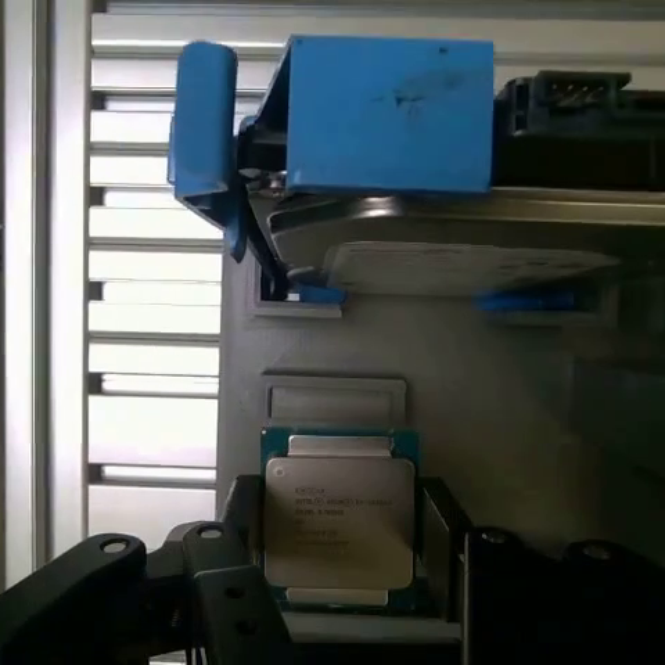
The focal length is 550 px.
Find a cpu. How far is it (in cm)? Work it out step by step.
Location: (338, 516)
Endpoints: (337, 606), (340, 434)
Apparent size = √((340 − 337)² + (606 − 434)²) = 172 px
Real size ≈ 4.5 cm
Distance from the camera = focal length × real size / apparent size = 550 × 4.5 / 172 = 14.4 cm
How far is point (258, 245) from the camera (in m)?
0.122
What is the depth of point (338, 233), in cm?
9.2
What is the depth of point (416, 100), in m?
0.068
